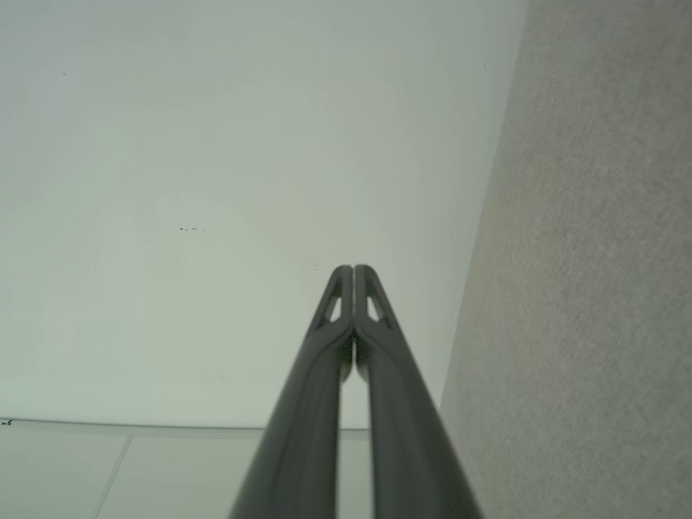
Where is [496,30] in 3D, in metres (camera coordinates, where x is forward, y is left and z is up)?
(0.488, -0.215, 0.329)

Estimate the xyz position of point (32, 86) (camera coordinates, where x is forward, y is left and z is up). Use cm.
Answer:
(54.9, 51.2, 28.3)

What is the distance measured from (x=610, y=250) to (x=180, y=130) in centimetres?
62.2

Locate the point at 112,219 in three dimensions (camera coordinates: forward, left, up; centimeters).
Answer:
(68.7, 46.3, 7.9)

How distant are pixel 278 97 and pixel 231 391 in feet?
2.599

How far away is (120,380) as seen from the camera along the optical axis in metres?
0.969

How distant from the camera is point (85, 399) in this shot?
1012 millimetres

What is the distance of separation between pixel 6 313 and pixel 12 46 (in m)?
0.640

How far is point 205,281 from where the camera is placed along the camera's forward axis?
2.521 ft

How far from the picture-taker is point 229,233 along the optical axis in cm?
70.1

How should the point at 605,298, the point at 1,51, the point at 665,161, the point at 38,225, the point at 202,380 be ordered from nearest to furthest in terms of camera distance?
the point at 665,161 → the point at 605,298 → the point at 1,51 → the point at 38,225 → the point at 202,380

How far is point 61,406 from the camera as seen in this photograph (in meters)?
1.047

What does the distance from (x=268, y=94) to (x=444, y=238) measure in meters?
0.411

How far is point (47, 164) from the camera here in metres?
0.625

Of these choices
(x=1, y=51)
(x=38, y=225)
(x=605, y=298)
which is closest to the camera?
(x=605, y=298)

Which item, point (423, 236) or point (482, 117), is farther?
point (423, 236)

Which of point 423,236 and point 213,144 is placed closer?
point 213,144

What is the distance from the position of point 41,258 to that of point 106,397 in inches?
19.38

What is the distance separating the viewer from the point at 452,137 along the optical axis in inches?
22.75

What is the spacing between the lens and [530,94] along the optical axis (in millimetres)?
286

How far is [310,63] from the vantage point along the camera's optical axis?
0.524m

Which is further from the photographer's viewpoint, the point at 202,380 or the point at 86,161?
the point at 202,380

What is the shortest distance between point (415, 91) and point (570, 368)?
0.460 m
